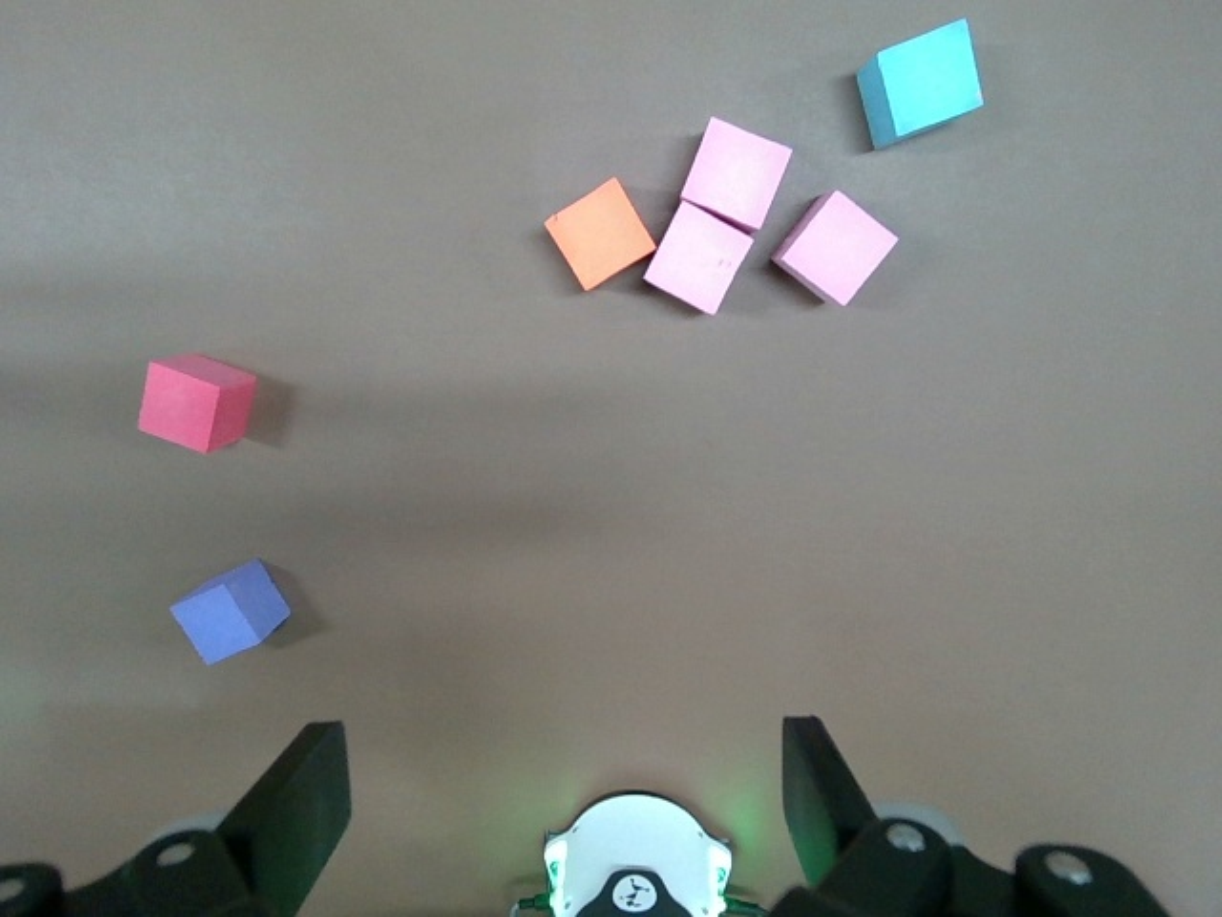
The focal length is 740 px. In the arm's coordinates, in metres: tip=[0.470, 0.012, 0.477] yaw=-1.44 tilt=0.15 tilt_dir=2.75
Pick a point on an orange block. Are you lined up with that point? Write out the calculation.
Orange block: at (600, 234)
Going straight down, the gripper lands at: (640, 391)
Error right in the picture: about -0.027 m
Error up in the picture: about 0.126 m
Picture right, in the arm's axes = (cos(yaw), sin(yaw)) = (cos(-1.44), sin(-1.44)) = (0.130, -0.991)
Picture up, in the arm's axes = (-sin(yaw), cos(yaw)) = (0.991, 0.130)
Move = error right * picture right + error up * picture up = -0.027 * (0.130, -0.991) + 0.126 * (0.991, 0.130) = (0.121, 0.043) m
Target = tip + move = (0.470, 0.012) + (0.121, 0.043) = (0.591, 0.055) m
Length of the move = sqrt(0.121^2 + 0.043^2) = 0.128 m
Lined up (within 0.02 m)? 0.128 >= 0.02, so no
